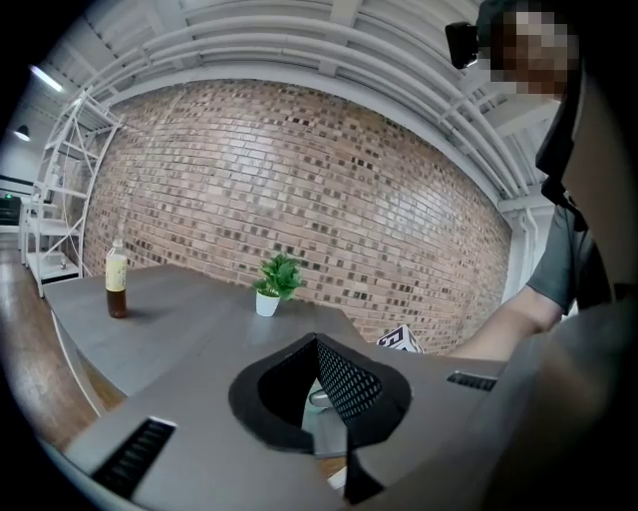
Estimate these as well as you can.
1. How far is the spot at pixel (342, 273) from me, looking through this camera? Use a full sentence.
The estimated depth of the spot at pixel (342, 273) from the camera is 953 millimetres.
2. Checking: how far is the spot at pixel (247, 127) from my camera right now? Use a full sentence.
The picture puts the spot at pixel (247, 127) at a depth of 799 millimetres.
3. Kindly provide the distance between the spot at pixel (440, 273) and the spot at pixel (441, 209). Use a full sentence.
In the real scene, the spot at pixel (440, 273) and the spot at pixel (441, 209) are separated by 573 millimetres, point to point.
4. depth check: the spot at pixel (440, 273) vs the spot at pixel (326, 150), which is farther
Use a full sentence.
Comparing the spot at pixel (440, 273) with the spot at pixel (326, 150), the object at greater depth is the spot at pixel (440, 273).
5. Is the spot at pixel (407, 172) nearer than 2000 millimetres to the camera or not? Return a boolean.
True
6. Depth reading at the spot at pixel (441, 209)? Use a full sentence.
The picture puts the spot at pixel (441, 209) at a depth of 1078 millimetres.
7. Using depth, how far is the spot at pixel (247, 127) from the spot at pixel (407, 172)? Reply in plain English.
Straight-line distance, the spot at pixel (247, 127) to the spot at pixel (407, 172): 1234 millimetres.
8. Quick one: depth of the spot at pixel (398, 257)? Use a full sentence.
The distance between the lens and the spot at pixel (398, 257) is 1017 millimetres.
